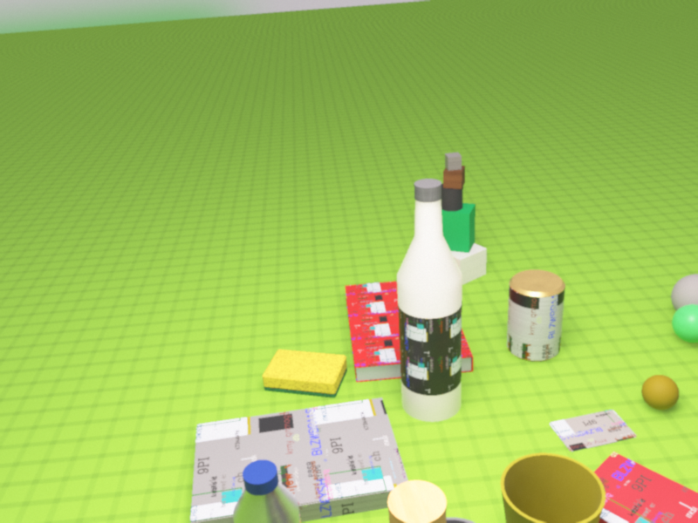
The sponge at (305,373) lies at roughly 94.5cm from the camera.
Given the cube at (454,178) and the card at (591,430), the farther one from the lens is the cube.
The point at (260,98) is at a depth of 250.9cm.
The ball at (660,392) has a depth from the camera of 84.9cm.
